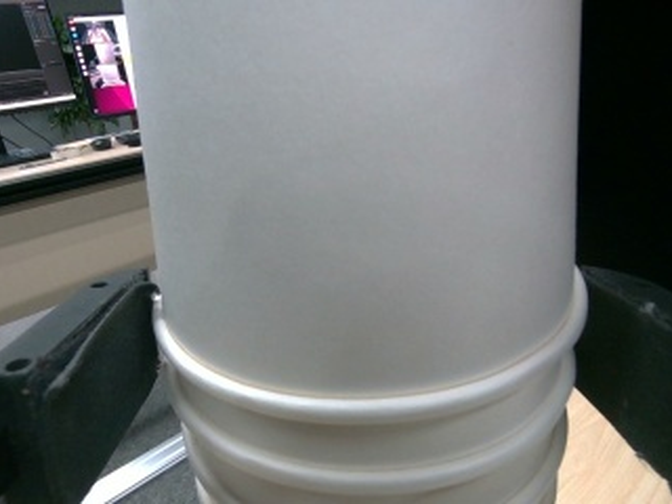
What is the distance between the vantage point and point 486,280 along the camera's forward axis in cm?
5.4

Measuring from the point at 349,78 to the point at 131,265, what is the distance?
156.8 centimetres

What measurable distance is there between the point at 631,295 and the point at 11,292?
1521 mm

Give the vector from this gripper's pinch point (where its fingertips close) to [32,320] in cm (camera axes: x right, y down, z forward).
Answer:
(-89.1, 19.1, 118.2)

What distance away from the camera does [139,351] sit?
87 millimetres

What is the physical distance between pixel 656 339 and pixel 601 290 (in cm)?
1.2

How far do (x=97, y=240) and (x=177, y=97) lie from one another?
150.1 cm

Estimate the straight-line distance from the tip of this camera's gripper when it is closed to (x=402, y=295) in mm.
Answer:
62

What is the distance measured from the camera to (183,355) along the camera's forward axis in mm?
66

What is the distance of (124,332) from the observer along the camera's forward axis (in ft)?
0.267

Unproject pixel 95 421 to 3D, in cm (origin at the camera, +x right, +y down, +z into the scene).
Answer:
(-3.9, 2.7, 7.2)

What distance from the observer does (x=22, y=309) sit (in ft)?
4.186

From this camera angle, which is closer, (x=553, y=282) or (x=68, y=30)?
(x=553, y=282)

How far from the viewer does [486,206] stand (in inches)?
2.04

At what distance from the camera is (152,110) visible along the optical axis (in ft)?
0.187

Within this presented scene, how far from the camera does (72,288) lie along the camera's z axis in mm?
1358

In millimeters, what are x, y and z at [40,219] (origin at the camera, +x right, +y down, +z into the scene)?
(-831, -92, 1253)

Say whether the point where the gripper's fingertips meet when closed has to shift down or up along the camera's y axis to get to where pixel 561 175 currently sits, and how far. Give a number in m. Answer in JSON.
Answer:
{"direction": "up", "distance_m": 0.018}

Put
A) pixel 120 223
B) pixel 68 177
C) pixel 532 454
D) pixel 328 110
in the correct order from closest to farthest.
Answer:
pixel 328 110, pixel 532 454, pixel 68 177, pixel 120 223

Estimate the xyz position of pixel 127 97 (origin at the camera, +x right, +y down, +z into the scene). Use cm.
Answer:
(-76.9, -56.7, 164.7)

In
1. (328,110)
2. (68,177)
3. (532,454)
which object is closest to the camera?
(328,110)

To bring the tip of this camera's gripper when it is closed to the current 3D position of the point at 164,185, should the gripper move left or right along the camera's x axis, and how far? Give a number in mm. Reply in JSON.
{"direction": "left", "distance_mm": 29}

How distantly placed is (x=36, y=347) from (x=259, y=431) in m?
0.035

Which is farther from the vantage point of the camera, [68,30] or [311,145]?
[68,30]

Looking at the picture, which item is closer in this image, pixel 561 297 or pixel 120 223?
pixel 561 297

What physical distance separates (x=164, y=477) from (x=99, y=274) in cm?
63.7

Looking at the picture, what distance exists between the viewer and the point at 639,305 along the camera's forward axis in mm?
76
